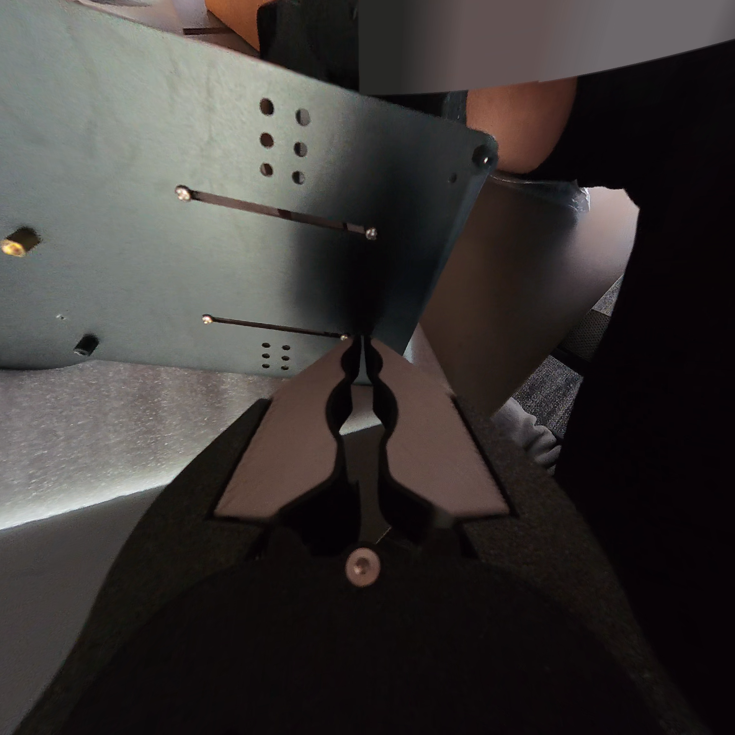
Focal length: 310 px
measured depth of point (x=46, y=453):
14.1 cm
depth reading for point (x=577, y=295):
27.5 cm
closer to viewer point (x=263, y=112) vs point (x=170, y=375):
Point (x=263, y=112)
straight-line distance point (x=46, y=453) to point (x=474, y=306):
26.9 cm
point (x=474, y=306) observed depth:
24.5 cm
